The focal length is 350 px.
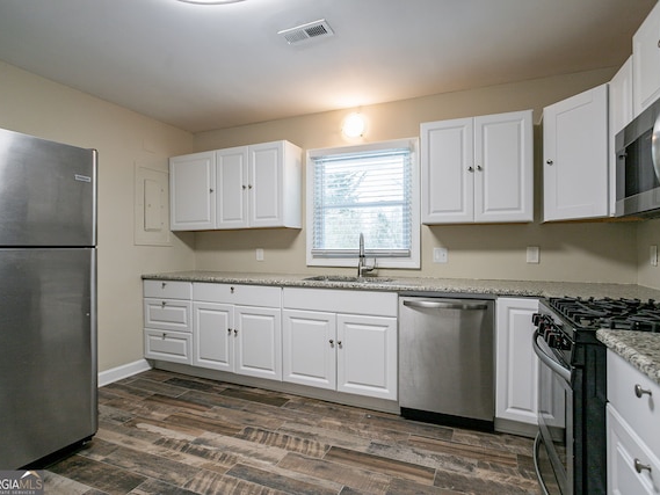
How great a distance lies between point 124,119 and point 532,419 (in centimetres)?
402

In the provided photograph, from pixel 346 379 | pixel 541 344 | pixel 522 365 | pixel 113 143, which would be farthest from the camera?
pixel 113 143

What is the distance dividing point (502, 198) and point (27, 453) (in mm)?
3123

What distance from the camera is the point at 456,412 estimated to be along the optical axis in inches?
86.6

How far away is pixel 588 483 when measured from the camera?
1.16 meters

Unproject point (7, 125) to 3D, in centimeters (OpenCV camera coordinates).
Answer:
(-223, -84, 247)

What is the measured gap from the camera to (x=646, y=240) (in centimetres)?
218

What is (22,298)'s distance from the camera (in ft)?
5.80

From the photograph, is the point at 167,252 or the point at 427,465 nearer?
the point at 427,465

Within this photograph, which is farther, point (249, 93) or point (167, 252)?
point (167, 252)

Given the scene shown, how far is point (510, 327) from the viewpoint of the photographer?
2091 mm

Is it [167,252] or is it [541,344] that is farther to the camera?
[167,252]

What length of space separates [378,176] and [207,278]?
1.77m

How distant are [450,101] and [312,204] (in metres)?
1.51

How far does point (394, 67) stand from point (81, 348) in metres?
2.68

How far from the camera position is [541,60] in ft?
7.67

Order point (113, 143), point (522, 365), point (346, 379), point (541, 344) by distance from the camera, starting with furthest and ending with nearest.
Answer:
point (113, 143) → point (346, 379) → point (522, 365) → point (541, 344)

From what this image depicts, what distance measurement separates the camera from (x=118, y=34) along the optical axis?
2.13 m

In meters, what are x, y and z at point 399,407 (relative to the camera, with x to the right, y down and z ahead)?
(0.49, 1.13, 2.42)

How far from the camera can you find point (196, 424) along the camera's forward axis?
7.67 ft

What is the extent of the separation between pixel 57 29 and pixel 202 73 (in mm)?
838

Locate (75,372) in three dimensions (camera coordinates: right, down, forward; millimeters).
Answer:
(-1414, 700, 1981)

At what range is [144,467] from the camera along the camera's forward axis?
6.19ft
